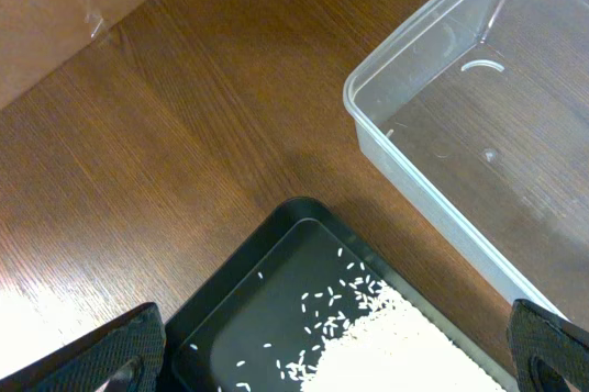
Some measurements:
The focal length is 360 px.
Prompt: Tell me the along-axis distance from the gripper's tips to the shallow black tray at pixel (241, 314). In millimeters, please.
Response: roughly 145 millimeters

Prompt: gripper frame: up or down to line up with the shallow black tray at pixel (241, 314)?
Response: down

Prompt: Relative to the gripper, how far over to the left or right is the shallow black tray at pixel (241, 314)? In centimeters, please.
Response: 7.9 centimeters left

